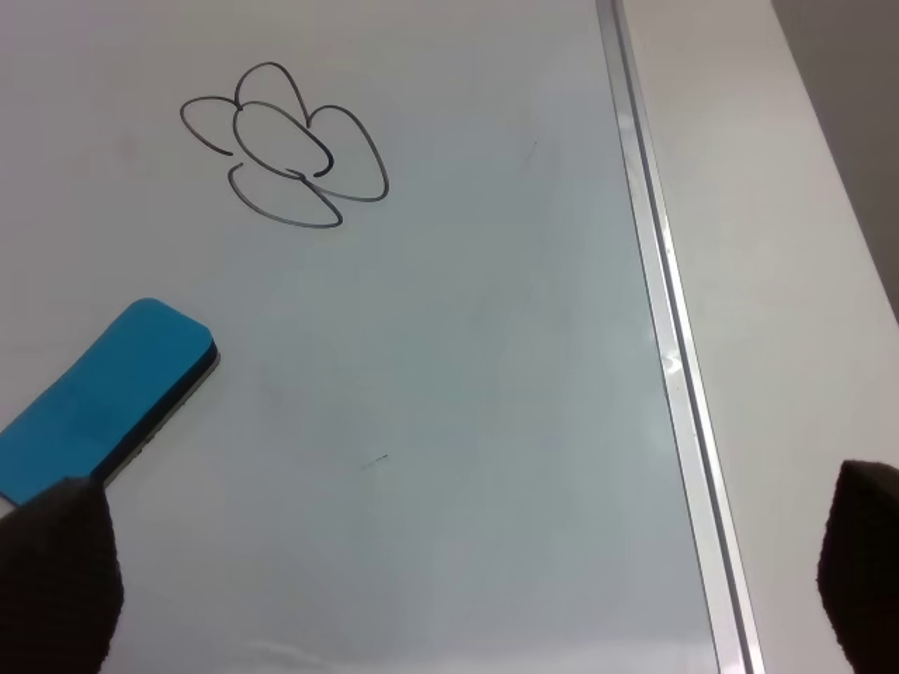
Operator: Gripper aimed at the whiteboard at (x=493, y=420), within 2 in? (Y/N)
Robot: N
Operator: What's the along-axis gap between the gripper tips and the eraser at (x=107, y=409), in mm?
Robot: 265 mm ahead.
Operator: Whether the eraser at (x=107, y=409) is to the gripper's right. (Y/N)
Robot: N
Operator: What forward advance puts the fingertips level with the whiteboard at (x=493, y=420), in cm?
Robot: About 27.9 cm, forward only.
